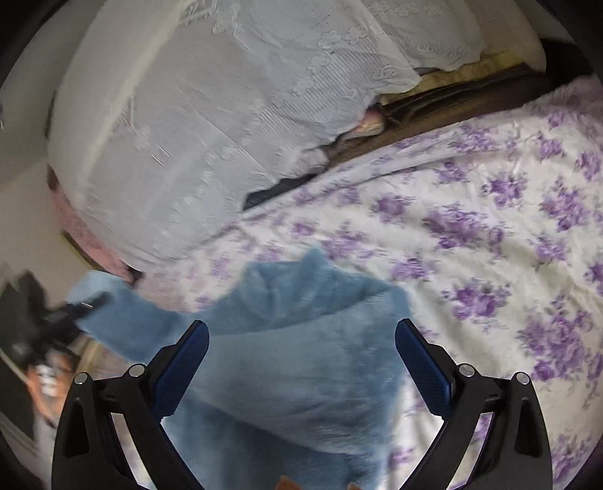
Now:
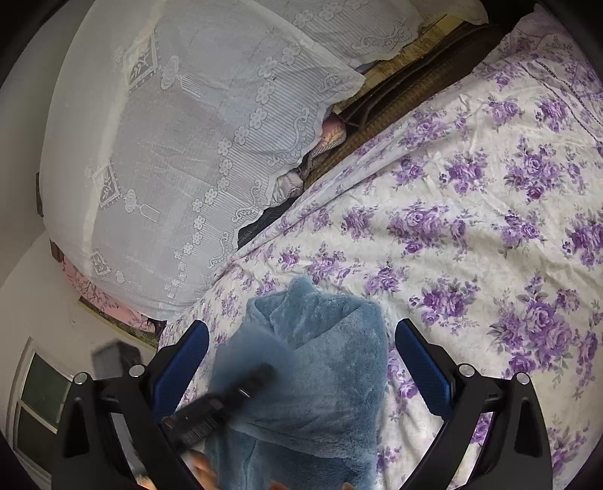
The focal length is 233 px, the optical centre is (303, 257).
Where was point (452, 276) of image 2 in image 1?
[485, 278]
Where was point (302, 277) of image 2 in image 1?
[316, 250]
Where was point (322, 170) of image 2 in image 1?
[352, 154]
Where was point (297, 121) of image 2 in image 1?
[342, 99]
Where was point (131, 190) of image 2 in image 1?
[147, 127]
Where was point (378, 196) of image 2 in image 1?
[417, 188]
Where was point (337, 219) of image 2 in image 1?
[367, 200]
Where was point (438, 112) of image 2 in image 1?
[490, 129]
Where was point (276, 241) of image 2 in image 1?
[289, 210]
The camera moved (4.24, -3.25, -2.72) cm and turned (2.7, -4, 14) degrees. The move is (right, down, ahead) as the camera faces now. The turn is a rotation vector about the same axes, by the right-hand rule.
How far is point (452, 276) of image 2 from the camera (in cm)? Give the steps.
Match in image 1: (485, 278)
Lens distortion: too large to triangulate
Estimated depth ~ 17.6 cm
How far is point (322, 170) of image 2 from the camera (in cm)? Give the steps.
Match in image 1: (352, 154)
Lens distortion: too large to triangulate
Estimated depth ~ 52.1 cm
